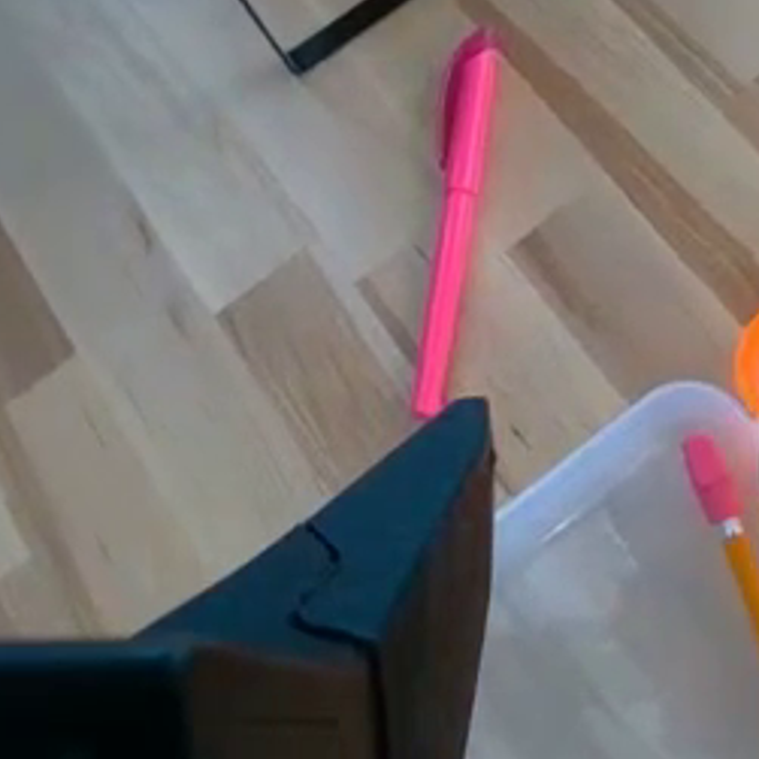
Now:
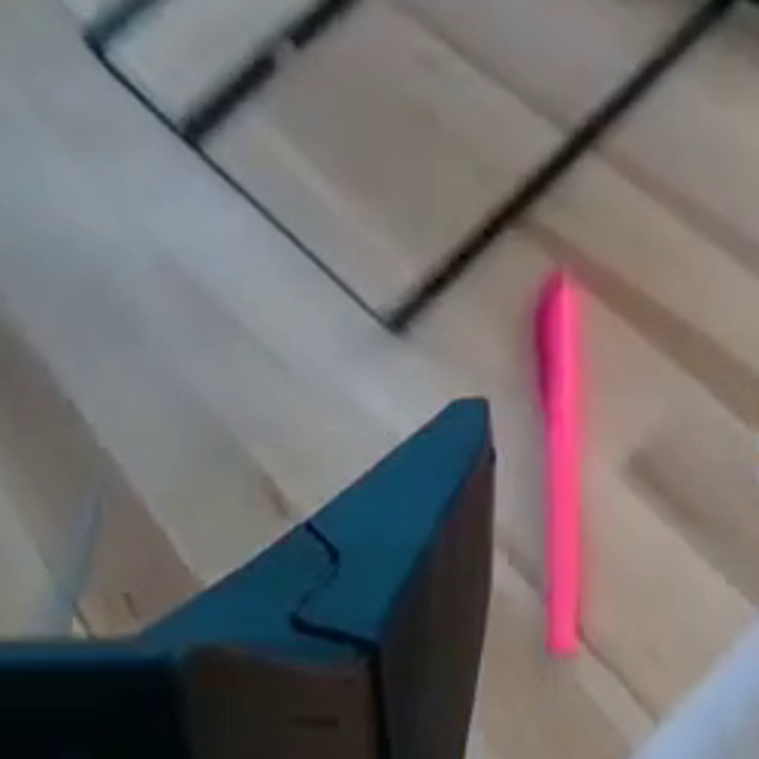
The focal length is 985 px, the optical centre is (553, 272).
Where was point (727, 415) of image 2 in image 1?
[634, 213]
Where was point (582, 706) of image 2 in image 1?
hidden
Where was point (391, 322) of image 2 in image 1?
[293, 59]
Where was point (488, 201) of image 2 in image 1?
out of view
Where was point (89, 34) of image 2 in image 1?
out of view
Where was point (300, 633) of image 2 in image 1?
on the gripper
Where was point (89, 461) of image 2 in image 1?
out of view
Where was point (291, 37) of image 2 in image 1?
out of view
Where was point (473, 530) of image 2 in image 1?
on the gripper
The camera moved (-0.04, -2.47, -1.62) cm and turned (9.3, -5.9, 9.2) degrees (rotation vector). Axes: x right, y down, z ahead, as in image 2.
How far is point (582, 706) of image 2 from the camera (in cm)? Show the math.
In image 1: hidden, so can't triangulate
Depth by eye ≈ 31.3 cm
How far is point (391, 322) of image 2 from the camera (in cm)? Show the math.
In image 1: (293, 59)
Lens distortion: small
Without the rotation = (293, 59) rotated by (-9.3, 5.9, -9.2) degrees = (386, 259)
Disparity in y = 259 − 322 = -63 px
Pixels from centre = 259 − 272 = -13 px
Depth = (focal length × move down − pixels from centre × move ahead) ÷ disparity = (985 × (-2.47) − (-13) × (-1.62)) ÷ (-63) = (-2432.95 − 21.06) ÷ (-63) = -2454.01 ÷ (-63) = 39.0 cm
